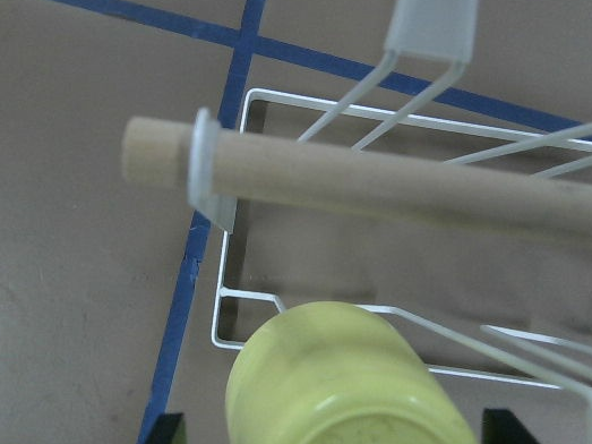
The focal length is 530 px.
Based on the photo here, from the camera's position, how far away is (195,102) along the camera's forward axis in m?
0.277

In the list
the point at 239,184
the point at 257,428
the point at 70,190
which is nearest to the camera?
the point at 239,184

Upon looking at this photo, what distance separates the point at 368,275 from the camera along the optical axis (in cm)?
27.5

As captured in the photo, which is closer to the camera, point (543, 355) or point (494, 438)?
point (494, 438)

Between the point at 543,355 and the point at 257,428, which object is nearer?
the point at 257,428

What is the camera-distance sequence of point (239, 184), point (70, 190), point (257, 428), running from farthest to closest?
1. point (70, 190)
2. point (257, 428)
3. point (239, 184)

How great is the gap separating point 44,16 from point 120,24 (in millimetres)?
39

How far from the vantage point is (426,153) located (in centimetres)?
28.2

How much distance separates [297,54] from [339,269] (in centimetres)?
11.5

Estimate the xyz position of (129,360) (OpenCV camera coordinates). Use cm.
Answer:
(-8.5, 7.1, 26.6)

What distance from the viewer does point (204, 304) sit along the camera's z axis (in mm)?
270

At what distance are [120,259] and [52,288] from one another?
1.45 inches

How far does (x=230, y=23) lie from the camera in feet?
0.920

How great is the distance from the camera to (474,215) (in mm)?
104

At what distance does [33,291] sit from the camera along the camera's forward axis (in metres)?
0.266

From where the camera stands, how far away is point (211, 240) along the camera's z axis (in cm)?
27.2

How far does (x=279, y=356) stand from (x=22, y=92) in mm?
210

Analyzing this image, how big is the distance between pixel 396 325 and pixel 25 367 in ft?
0.626

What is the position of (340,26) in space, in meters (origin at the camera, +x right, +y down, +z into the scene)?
(0.023, -0.104, 0.284)

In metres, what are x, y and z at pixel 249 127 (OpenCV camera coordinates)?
(-0.024, -0.049, 0.277)

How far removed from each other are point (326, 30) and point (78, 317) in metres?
0.198

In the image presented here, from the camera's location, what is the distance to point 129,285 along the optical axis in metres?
0.269
